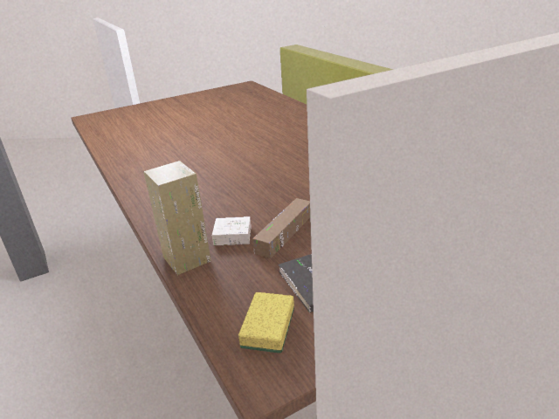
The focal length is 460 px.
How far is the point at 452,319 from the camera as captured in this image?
0.350 metres

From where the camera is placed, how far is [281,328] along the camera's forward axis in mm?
746

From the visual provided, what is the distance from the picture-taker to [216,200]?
120.2 centimetres

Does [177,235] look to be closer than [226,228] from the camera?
Yes

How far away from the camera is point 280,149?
4.820ft

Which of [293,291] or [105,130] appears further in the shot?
[105,130]

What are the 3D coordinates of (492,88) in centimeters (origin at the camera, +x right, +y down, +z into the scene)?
(12.1, -6.9, 26.1)

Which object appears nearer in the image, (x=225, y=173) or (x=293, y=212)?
(x=293, y=212)

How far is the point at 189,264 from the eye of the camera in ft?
3.084

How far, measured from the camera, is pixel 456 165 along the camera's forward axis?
0.274 metres

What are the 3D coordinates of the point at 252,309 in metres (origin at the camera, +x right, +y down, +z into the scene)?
(-0.046, 0.172, 0.790)

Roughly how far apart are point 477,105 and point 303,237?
777 millimetres

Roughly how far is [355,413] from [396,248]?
0.139 m

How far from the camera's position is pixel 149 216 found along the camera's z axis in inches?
45.34

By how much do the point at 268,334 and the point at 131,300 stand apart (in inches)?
65.23

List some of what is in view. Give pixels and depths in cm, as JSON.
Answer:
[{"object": "box", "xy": [231, 231], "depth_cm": 101.2}, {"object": "sponge", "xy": [266, 322], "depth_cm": 76.0}]

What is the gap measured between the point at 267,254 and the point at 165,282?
214 millimetres

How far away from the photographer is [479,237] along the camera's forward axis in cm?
32.1
